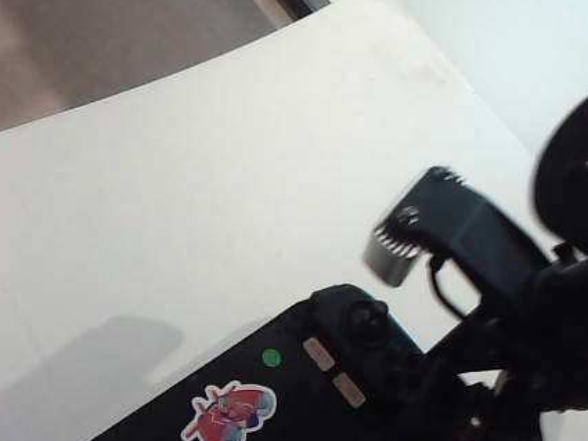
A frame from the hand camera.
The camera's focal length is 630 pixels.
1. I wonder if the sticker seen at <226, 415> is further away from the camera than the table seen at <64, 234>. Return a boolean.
False
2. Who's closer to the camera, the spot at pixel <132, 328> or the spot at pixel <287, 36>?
The spot at pixel <132, 328>.
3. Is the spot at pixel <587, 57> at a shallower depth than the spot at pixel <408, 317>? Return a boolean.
False
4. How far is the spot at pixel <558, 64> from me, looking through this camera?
106.0 cm.
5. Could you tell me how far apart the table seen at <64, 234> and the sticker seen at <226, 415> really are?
14.3 cm.
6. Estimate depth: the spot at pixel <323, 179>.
46.9 cm.
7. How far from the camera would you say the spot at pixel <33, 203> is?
37.0 cm.
